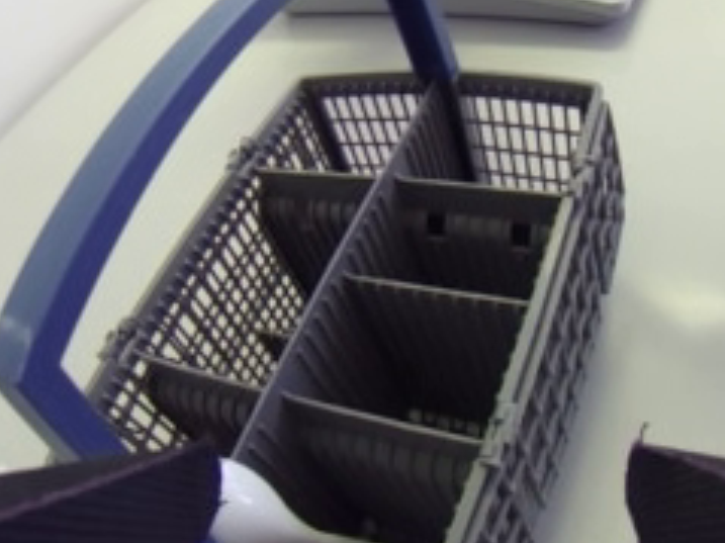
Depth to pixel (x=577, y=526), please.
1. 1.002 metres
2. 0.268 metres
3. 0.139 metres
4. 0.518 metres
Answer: 2.
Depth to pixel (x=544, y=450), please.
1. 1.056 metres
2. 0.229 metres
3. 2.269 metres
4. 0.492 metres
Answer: 2.
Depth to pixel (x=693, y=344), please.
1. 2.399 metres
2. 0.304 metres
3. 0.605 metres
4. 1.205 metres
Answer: 2.
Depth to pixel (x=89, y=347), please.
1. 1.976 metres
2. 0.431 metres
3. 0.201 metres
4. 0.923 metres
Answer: 2.
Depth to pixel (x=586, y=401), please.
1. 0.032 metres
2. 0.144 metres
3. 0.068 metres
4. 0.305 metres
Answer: 4.
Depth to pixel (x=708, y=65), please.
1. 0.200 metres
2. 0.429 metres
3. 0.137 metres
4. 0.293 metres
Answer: 2.
